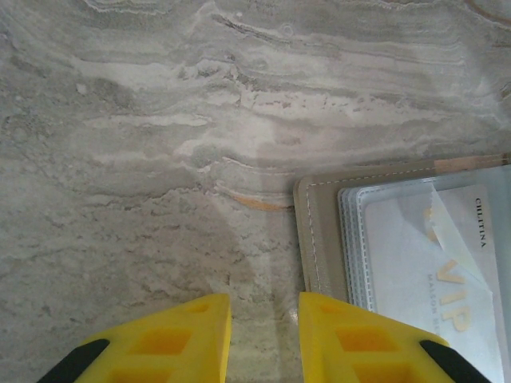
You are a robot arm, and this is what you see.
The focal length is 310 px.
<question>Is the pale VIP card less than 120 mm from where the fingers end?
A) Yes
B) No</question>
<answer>A)</answer>
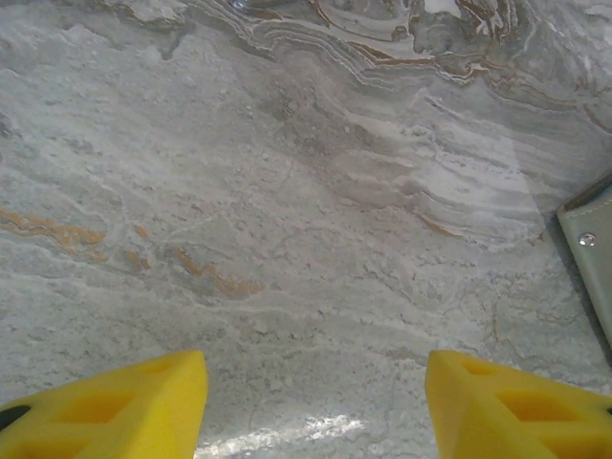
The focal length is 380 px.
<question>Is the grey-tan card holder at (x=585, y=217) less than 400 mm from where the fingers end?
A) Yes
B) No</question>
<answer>A)</answer>
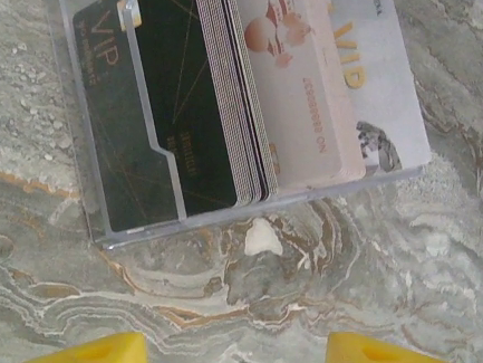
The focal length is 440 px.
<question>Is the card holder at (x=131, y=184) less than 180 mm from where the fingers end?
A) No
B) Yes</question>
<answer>B)</answer>
